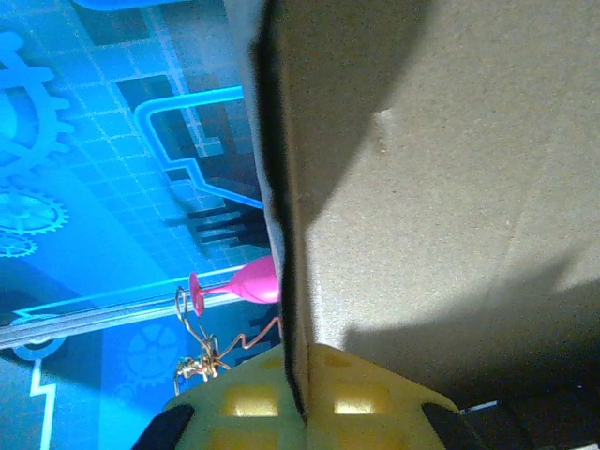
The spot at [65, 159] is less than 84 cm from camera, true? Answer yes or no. Yes
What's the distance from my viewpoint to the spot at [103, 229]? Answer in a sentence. Its depth is about 59.7 cm.
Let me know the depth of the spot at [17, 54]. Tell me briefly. Close to 33.4 cm.
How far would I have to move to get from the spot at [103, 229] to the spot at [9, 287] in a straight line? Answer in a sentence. I get 28.0 cm.
